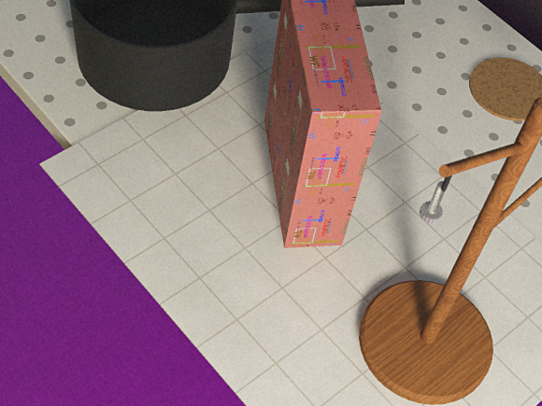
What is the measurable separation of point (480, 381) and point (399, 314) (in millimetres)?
92

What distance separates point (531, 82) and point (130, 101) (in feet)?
1.454

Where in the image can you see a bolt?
(433, 206)

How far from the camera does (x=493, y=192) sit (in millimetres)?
668

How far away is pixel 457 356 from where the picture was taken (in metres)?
0.844

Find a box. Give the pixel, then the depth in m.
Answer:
(319, 111), 0.748 m

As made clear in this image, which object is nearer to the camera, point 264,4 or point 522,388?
point 522,388

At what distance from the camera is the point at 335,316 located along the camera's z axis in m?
0.871

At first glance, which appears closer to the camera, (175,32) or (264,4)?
(264,4)

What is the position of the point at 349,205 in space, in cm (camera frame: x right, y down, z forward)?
(7.1, 0.3, 86.1)

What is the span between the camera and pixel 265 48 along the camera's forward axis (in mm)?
1058

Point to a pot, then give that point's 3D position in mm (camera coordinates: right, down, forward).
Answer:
(170,24), at (-111, -198, 1058)

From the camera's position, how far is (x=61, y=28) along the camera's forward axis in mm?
1047

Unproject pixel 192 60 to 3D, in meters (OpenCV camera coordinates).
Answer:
(-0.077, -0.141, 0.941)

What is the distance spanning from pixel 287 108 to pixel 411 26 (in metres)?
0.311

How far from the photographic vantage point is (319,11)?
813mm

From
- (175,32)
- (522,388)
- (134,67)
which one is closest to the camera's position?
(522,388)

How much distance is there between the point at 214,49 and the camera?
3.124ft

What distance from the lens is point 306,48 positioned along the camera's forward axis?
2.580 feet

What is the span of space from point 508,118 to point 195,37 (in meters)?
0.351
